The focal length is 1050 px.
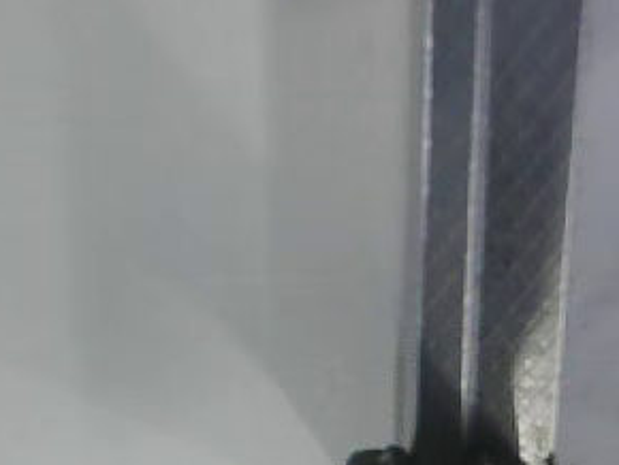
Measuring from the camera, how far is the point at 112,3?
0.360 ft

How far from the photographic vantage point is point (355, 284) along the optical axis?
117 mm

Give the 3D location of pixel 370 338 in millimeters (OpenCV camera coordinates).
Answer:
(7, 12, 118)

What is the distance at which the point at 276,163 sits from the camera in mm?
114

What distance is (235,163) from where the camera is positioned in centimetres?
11.4

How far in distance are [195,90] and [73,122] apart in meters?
0.013

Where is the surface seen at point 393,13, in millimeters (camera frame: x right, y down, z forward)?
(9, -22, 106)

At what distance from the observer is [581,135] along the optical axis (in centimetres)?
10.6

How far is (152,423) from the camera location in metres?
0.124

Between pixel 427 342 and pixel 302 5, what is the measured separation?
0.038 meters

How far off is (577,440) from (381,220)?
33 millimetres

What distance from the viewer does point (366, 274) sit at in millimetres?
116

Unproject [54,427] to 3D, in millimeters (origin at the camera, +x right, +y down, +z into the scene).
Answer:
(-29, 23, 125)

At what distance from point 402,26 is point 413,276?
27mm

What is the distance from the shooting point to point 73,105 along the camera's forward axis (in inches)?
4.46

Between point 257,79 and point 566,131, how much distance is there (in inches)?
1.29

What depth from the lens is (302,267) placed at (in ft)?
0.386
